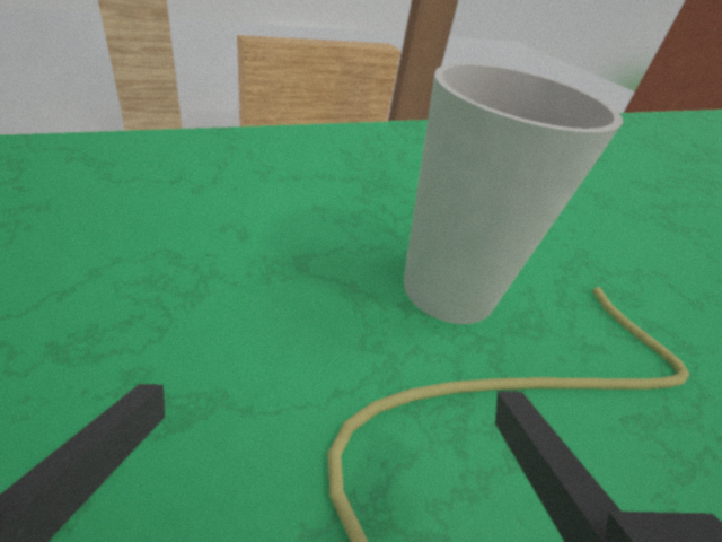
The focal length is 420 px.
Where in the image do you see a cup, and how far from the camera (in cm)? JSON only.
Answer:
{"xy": [494, 181], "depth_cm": 16.1}

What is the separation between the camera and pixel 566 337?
226 millimetres

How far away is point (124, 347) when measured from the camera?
18.0 centimetres

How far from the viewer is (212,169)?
30.1 centimetres

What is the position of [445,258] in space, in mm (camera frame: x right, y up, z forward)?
(39, 6, 195)

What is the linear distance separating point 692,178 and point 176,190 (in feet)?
1.59

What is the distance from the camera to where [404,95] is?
140.8 cm

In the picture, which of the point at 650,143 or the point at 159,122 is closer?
the point at 650,143

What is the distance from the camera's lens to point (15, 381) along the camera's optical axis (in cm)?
16.1

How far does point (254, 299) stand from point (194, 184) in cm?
11.6

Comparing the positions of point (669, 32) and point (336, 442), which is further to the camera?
point (669, 32)

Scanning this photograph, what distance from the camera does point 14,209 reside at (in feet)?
0.77

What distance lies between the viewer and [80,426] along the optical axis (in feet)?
0.50

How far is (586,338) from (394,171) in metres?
0.19

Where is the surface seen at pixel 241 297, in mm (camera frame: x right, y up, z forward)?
(-59, -13, 212)

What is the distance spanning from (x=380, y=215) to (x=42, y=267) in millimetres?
191

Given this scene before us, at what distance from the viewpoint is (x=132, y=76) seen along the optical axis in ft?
5.47
